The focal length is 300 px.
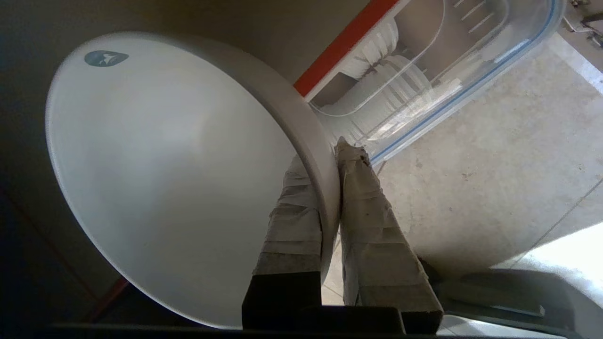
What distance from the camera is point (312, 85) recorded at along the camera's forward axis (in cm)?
16.7

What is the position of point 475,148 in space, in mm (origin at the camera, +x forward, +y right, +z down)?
(579, 328, -45)

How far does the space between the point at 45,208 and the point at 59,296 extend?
11.7 centimetres

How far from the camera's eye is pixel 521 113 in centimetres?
52.9

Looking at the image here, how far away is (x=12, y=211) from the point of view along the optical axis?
38.1cm

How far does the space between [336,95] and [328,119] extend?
3.2cm

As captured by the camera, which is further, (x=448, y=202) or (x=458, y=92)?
(x=448, y=202)

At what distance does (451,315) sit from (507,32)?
0.394 metres

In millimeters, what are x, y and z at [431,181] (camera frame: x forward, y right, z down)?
(638, 268, 22)

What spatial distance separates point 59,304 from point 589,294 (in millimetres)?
888

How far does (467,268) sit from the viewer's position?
0.670m

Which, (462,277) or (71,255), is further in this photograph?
(462,277)

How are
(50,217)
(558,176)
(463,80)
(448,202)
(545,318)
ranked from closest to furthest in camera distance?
(463,80), (50,217), (545,318), (558,176), (448,202)

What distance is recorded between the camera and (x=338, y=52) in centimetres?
15.4

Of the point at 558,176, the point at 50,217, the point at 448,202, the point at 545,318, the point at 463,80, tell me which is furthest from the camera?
the point at 448,202

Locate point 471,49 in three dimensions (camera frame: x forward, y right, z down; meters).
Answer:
(0.295, 0.165, -0.120)

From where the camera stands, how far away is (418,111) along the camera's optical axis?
0.328m

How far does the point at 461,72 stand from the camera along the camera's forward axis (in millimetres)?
300

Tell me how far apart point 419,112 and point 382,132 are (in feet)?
0.146

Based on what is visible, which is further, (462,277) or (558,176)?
(462,277)

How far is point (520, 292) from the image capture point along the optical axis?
52.2cm

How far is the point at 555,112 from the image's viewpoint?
507 millimetres

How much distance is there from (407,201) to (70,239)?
1.972ft
